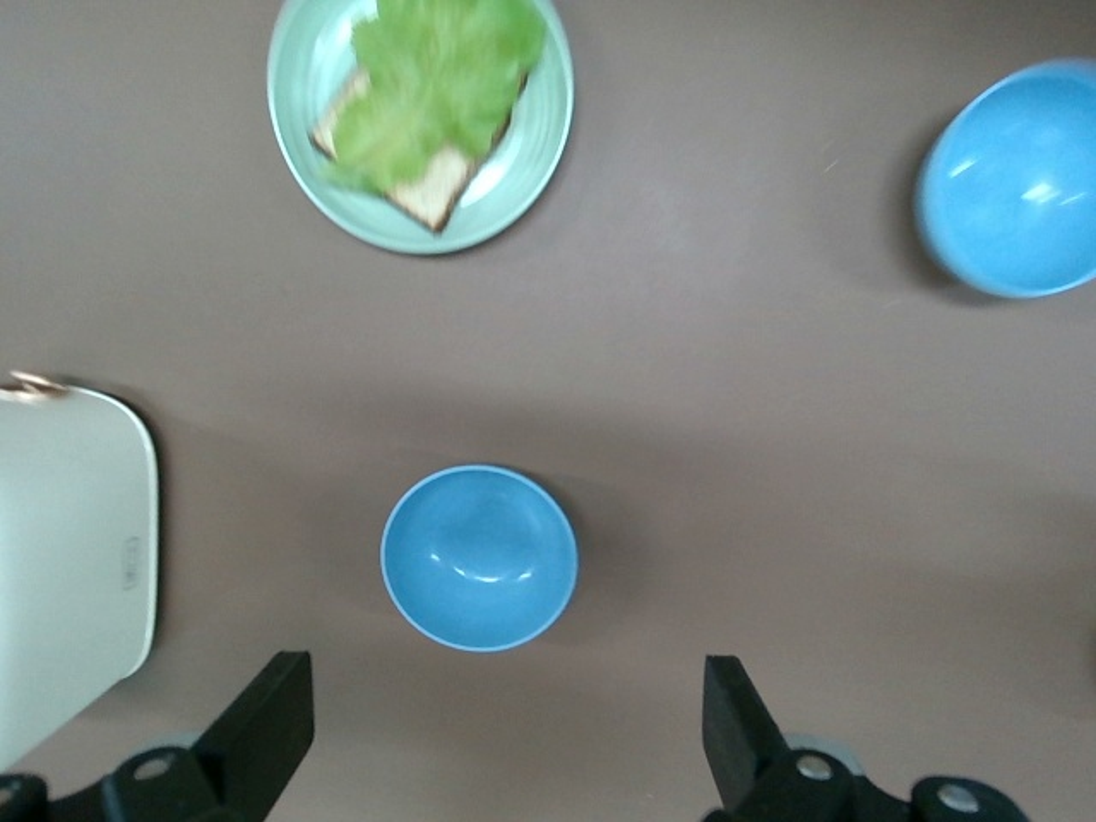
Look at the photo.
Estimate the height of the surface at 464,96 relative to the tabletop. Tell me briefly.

Measured up from the tabletop, the surface at 464,96 is at 0.033 m.

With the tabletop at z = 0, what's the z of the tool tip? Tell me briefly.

The tool tip's height over the tabletop is 0.327 m.

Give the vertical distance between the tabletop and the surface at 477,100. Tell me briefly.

Measured up from the tabletop, the surface at 477,100 is at 0.032 m.

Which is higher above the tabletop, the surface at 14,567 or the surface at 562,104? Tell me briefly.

Of the surface at 14,567 and the surface at 562,104, the surface at 14,567 is higher.

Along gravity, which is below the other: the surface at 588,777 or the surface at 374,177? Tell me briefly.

The one that's lower is the surface at 588,777.

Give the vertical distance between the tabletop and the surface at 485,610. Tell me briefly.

Measured up from the tabletop, the surface at 485,610 is at 0.025 m.

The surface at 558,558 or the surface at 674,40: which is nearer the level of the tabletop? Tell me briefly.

Of the surface at 558,558 and the surface at 674,40, the surface at 674,40 is lower.

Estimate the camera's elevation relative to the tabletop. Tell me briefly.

The camera is 0.477 m above the tabletop.

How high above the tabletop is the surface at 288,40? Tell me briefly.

Relative to the tabletop, the height of the surface at 288,40 is 0.016 m.

